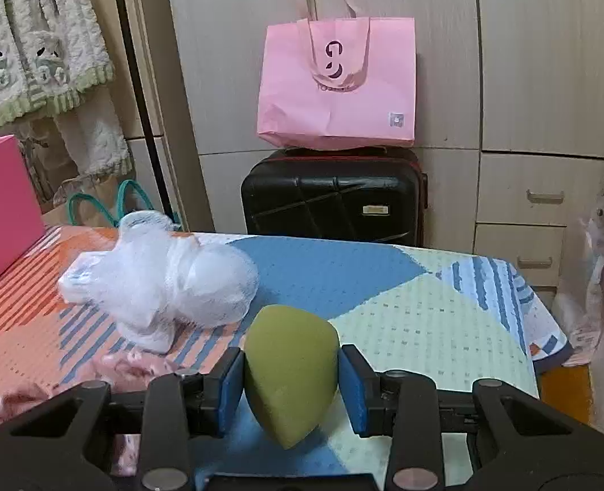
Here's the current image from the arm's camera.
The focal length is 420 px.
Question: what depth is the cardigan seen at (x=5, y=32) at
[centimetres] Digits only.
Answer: 75

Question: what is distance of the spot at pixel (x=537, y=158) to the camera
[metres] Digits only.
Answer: 0.87

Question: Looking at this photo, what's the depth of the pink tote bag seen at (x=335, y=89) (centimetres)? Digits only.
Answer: 79

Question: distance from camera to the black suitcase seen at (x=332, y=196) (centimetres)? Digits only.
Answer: 79

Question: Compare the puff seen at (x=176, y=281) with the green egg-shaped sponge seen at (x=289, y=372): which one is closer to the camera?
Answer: green egg-shaped sponge

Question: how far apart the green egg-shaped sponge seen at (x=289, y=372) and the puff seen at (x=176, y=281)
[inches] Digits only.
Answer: 4

